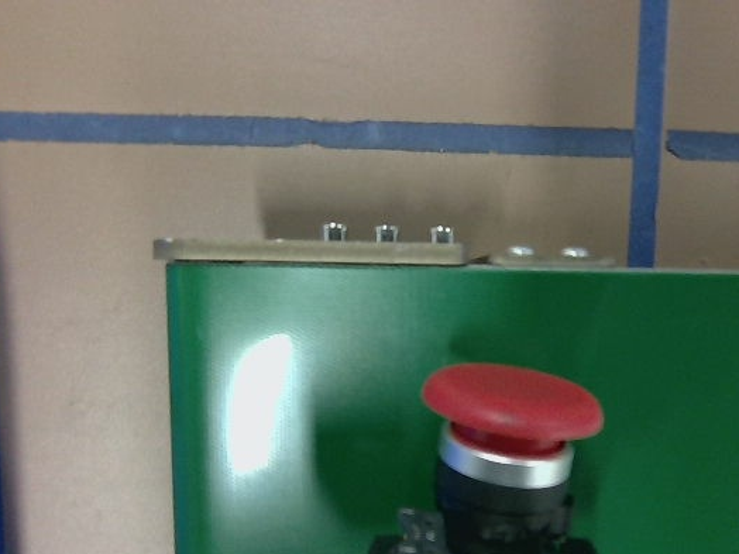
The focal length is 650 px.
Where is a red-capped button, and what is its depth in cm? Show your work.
Pixel: (488, 401)
Endpoints: (423, 391), (602, 424)
Size in pixels = √((602 - 423)² + (424 - 391)²) = 182 px
Real size ≈ 3.9 cm
Distance = focal length × real size / size in pixels = 650 × 3.9 / 182 = 13.9 cm
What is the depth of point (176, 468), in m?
0.178
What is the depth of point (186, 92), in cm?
23.0
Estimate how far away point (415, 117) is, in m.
0.234
